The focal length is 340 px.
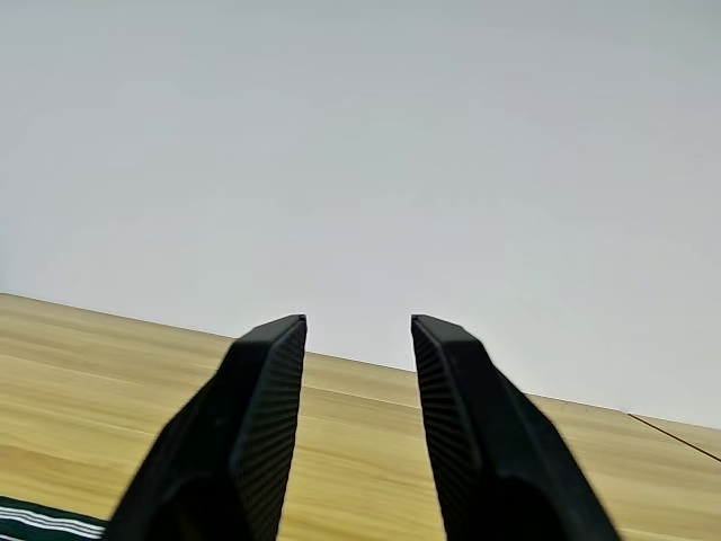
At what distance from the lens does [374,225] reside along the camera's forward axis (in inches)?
24.87

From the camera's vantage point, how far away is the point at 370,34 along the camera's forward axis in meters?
0.557

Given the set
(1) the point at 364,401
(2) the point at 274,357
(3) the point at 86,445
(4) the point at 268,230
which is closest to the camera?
(2) the point at 274,357

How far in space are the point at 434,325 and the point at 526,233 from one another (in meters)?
0.604

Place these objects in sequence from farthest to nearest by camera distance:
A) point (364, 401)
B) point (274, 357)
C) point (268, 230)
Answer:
point (268, 230)
point (364, 401)
point (274, 357)

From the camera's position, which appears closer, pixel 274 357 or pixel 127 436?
pixel 274 357

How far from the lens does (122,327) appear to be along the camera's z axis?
662 millimetres

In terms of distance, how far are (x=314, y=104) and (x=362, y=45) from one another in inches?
4.64

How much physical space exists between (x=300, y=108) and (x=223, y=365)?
62.5 cm

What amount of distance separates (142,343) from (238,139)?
398 millimetres

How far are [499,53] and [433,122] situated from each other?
0.143 m

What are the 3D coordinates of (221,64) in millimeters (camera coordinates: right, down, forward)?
(-239, -388, 589)

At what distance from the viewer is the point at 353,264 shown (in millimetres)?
652

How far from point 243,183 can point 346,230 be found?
0.208 meters

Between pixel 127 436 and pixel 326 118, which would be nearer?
pixel 127 436

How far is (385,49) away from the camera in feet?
1.838

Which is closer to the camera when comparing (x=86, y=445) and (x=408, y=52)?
(x=86, y=445)

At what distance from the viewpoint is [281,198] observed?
0.634m

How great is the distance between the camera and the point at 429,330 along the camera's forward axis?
0.082m

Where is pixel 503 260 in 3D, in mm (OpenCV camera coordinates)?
(261, -54, 626)

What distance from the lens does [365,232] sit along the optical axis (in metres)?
0.636

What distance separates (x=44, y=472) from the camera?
26.2 cm

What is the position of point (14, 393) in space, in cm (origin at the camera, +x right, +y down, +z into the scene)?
(-37.4, 11.2, 36.3)
